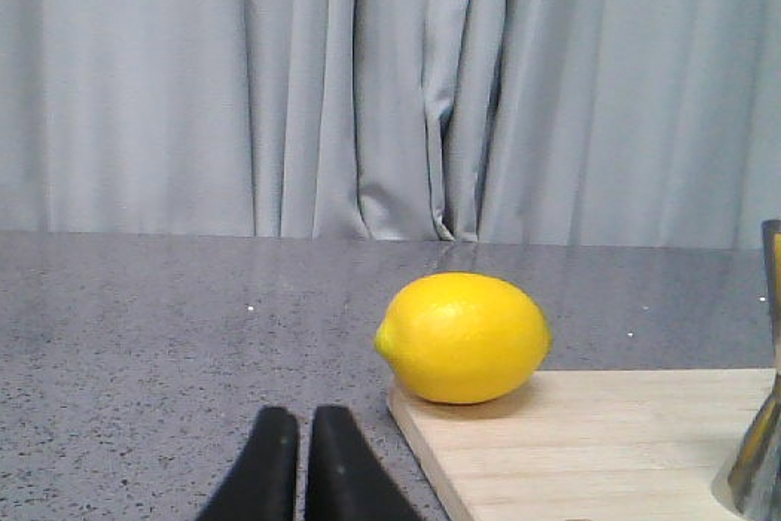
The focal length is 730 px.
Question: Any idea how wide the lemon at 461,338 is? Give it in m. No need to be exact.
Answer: I'd put it at 0.09 meters.

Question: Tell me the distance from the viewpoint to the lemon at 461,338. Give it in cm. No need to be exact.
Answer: It's roughly 34 centimeters from the lens.

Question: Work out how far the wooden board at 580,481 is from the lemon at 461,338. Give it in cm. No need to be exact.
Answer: I'd say 8 centimeters.

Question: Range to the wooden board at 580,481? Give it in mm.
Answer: Approximately 316 millimeters.

